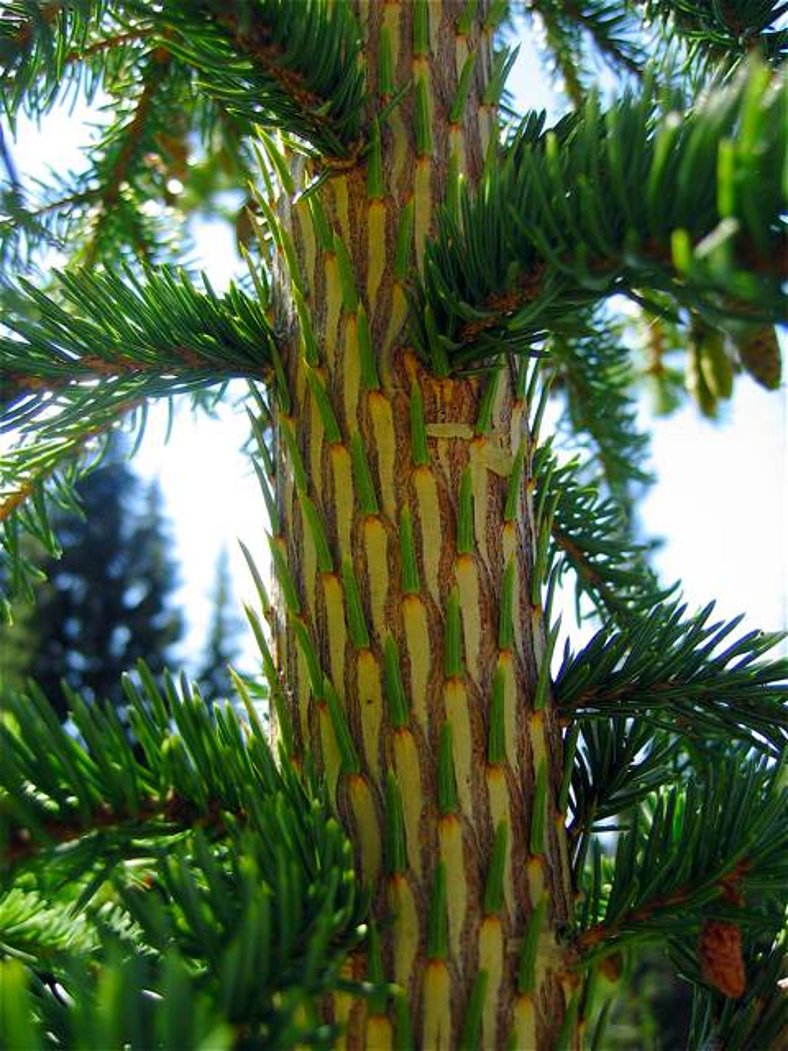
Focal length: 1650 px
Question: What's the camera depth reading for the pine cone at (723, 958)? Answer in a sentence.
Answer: I'd say 20.0 in.

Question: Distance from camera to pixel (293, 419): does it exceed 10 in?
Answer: yes

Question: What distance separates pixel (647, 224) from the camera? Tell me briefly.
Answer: Maybe 17.9 in.

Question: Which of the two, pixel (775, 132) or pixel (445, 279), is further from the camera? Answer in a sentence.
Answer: I'd go with pixel (445, 279).

